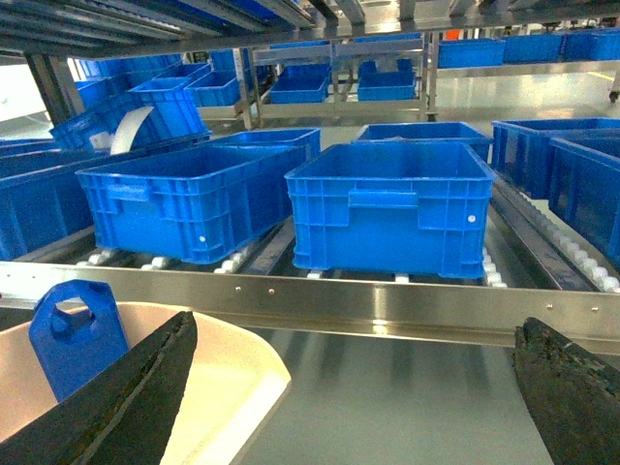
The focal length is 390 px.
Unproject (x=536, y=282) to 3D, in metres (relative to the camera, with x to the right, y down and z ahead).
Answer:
(0.367, 0.070, 0.642)

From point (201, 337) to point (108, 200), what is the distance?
597mm

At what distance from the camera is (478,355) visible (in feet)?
3.063

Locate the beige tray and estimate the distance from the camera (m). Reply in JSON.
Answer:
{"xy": [237, 373], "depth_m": 0.274}

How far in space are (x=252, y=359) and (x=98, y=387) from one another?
0.673 feet

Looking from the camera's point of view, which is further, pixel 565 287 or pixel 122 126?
pixel 122 126

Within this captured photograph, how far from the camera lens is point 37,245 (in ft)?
2.571

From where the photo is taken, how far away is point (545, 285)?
0.608 metres

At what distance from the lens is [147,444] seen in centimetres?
7.8

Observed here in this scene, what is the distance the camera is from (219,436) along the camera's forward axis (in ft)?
0.743

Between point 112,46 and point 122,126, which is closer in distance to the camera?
point 122,126

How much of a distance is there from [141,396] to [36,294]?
2.595ft

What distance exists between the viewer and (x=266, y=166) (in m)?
0.849

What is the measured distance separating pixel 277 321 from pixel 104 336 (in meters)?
0.420

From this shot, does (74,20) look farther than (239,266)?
Yes

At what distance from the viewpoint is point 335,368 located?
0.930 meters

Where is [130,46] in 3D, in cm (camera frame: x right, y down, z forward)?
(-66.6, -69.7, 137.7)

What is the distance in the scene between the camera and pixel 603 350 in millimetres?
554
